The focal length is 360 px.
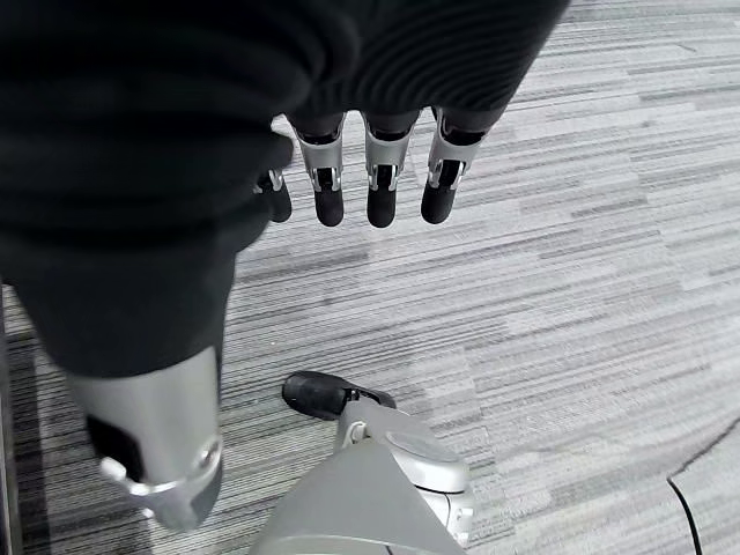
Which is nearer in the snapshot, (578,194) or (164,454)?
(164,454)

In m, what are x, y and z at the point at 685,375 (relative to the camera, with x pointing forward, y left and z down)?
(0.628, -0.583, 0.139)

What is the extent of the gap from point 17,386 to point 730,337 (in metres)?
1.199

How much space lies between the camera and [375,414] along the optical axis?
1.302 ft

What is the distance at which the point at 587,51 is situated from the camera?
2.504 feet

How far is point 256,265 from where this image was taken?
61.3 centimetres

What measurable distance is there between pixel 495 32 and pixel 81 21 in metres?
0.062

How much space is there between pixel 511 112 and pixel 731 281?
52.2 cm

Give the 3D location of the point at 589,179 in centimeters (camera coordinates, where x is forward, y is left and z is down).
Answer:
(69.4, -45.7, -22.1)

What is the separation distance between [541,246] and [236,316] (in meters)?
0.549

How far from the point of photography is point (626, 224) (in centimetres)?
67.9

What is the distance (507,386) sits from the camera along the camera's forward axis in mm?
599

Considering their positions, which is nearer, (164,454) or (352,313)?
(164,454)

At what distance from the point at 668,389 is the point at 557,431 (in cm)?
22.0

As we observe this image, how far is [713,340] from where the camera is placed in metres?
0.645

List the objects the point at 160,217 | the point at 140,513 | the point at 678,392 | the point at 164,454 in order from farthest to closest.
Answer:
the point at 678,392
the point at 140,513
the point at 164,454
the point at 160,217

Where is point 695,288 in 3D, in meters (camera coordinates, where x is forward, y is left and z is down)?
(0.664, -0.636, -0.013)

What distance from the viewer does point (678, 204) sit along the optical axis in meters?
0.699

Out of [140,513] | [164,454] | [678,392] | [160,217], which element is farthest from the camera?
[678,392]

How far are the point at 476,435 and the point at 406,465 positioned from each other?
1.111 feet

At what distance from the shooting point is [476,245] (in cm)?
64.7

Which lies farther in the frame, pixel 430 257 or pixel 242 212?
pixel 430 257

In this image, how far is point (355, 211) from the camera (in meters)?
0.645
